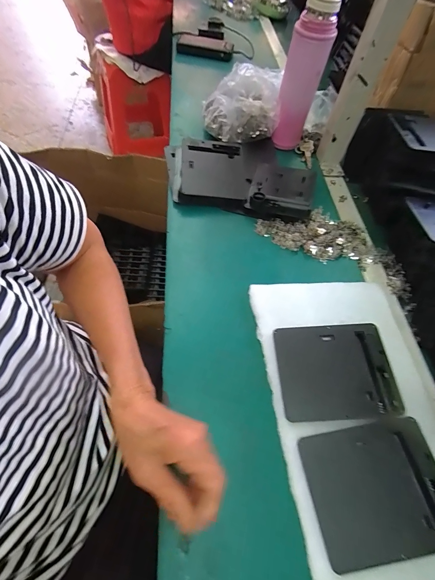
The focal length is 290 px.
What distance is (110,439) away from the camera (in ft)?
1.148

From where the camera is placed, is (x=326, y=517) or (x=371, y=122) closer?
(x=326, y=517)

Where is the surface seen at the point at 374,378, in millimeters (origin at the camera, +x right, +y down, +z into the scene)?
(187, 106, 351)

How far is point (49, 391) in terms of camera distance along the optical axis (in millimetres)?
261

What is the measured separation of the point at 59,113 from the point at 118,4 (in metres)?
1.057

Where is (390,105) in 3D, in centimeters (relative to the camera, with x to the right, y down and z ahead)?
(34.9, -37.3, 59.3)

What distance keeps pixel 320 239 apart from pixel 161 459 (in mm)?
385

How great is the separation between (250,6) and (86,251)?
1.237 meters

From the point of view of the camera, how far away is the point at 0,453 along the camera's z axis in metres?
0.227

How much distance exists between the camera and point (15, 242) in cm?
23.9

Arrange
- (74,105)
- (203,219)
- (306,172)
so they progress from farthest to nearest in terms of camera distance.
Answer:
1. (74,105)
2. (306,172)
3. (203,219)

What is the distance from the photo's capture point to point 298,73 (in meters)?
0.538

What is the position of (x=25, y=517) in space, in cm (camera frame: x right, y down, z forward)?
(-17.1, 20.3, 26.3)

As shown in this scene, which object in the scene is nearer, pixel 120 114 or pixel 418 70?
pixel 418 70

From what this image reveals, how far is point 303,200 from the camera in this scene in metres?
0.496

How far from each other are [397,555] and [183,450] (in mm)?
223

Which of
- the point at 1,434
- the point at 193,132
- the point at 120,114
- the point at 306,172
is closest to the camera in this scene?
the point at 1,434

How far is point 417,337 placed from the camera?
41.1cm

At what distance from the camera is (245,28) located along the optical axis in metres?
0.983

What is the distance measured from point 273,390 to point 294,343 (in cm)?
6.5

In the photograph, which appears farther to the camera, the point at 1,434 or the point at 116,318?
the point at 116,318

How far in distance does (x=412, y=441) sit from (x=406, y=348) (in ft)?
0.415

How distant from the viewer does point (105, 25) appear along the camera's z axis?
1372mm
